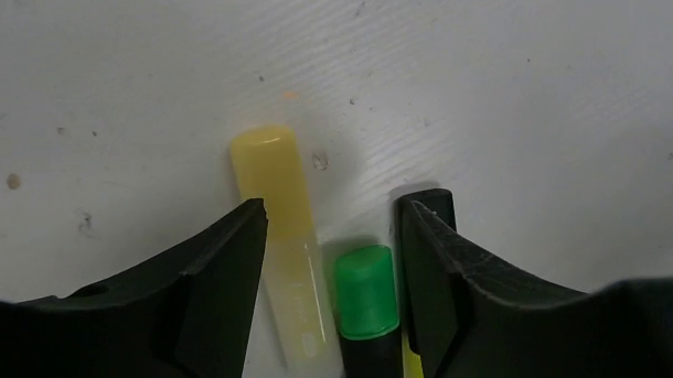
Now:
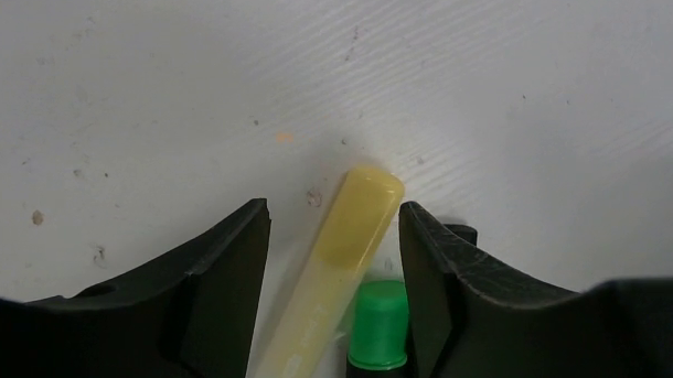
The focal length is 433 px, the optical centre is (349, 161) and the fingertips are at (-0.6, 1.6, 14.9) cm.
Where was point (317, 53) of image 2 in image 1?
[327, 6]
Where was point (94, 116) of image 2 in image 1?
[81, 67]
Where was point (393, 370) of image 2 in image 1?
[388, 335]
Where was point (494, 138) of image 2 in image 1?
[499, 101]
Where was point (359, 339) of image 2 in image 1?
[347, 312]
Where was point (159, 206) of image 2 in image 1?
[154, 168]
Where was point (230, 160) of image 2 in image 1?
[233, 118]
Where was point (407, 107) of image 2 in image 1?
[417, 67]
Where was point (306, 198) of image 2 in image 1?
[311, 161]
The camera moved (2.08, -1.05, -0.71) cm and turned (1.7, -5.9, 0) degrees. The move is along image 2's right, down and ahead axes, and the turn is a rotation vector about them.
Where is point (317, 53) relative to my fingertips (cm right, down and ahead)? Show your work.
Same point in image 1: (327, 6)
Lens distortion: small
Corrected for the turn = (327, 6) rotated by (-1.7, 5.9, 0) degrees = (372, 20)
Disparity in x = 372 - 317 = 55 px
Pixels from centre = 372 - 349 = 23 px
Depth = (focal length * move right - pixels from centre * move ahead) / disparity = (433 * 2.08 - 23 * (-0.71)) / 55 = (900.64 - (-16.33)) / 55 = 916.97 / 55 = 16.7 cm
Right of the camera = (x - centre x) * depth / focal length = (317 - 349) * 16.7 / 433 = -1.2 cm
Down from the camera = (y - centre y) * depth / focal length = (53 - 161) * 16.7 / 433 = -4.2 cm
Offset = (right, down, depth) - fingertips = (-1.2, -4.2, 16.7) - (-0.6, 1.6, 14.9) = (-0.6, -5.8, 1.8) cm
Is that point where the fingertips would close? no
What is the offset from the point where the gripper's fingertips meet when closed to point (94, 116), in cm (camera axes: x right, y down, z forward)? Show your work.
Same point in image 1: (81, 67)
Lens distortion: small
Corrected for the turn = (81, 67) rotated by (-1.7, 5.9, 0) degrees = (140, 85)
Disparity in x = 140 - 94 = 46 px
Pixels from centre = 140 - 349 = -209 px
Depth = (focal length * move right - pixels from centre * move ahead) / disparity = (433 * 2.08 - (-209) * (-0.71)) / 46 = (900.64 - 148.39) / 46 = 752.25 / 46 = 16.4 cm
Right of the camera = (x - centre x) * depth / focal length = (94 - 349) * 16.4 / 433 = -9.7 cm
Down from the camera = (y - centre y) * depth / focal length = (116 - 161) * 16.4 / 433 = -1.7 cm
Offset = (right, down, depth) - fingertips = (-9.7, -1.7, 16.4) - (-0.6, 1.6, 14.9) = (-9.1, -3.3, 1.5) cm
Is that point where the fingertips would close? no
